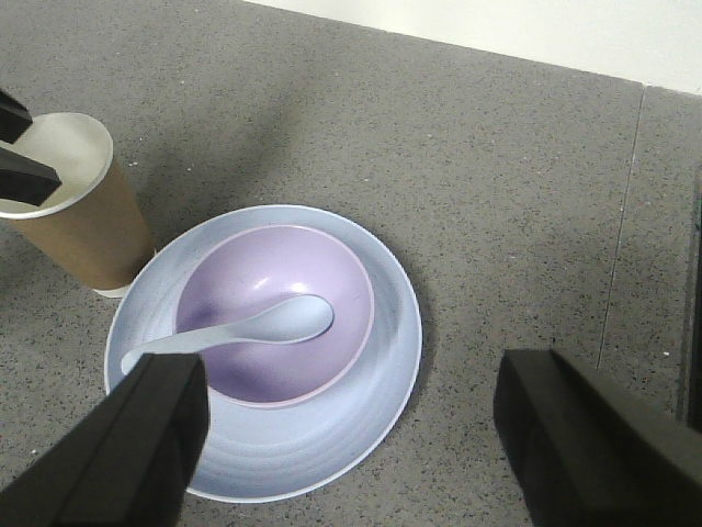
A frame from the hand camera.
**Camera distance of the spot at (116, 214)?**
37.6cm.

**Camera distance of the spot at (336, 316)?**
41.1cm.

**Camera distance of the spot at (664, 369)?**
39.6cm.

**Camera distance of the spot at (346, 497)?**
35.3cm.

